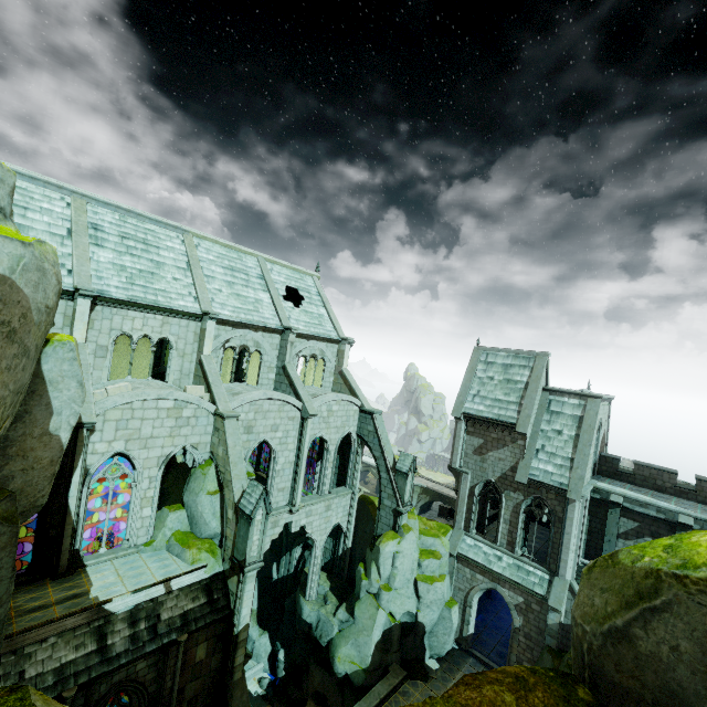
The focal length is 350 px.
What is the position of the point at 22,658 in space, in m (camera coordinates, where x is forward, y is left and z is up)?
(11.28, 10.56, -9.75)

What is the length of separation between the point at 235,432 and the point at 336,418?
350 inches

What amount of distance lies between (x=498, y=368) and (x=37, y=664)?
28.0 metres

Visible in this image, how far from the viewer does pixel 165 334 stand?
1950cm

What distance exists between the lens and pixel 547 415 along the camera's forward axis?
2484 cm

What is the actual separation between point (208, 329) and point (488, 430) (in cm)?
2036

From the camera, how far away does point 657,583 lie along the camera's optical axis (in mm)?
4098

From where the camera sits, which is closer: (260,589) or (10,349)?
(10,349)

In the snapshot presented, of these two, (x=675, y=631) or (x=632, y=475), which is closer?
(x=675, y=631)

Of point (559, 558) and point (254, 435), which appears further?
point (559, 558)

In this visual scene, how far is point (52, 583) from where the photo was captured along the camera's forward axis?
537 inches

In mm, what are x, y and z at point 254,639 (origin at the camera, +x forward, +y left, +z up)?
(29875, 8356, -24133)

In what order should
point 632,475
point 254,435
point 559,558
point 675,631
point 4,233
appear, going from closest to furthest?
point 675,631 → point 4,233 → point 254,435 → point 559,558 → point 632,475

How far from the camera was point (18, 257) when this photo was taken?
8328 millimetres

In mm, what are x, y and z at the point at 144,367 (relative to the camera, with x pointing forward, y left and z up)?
(27094, 16045, -1058)

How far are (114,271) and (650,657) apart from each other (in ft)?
75.3

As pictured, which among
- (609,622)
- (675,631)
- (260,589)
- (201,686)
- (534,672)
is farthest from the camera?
(260,589)

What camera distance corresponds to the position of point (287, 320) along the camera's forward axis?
25.6 m

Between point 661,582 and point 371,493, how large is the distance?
207 ft

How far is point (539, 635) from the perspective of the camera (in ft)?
71.8

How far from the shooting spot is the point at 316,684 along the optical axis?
966 inches

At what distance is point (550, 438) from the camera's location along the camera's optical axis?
24.0 meters

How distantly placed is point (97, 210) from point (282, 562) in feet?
99.6
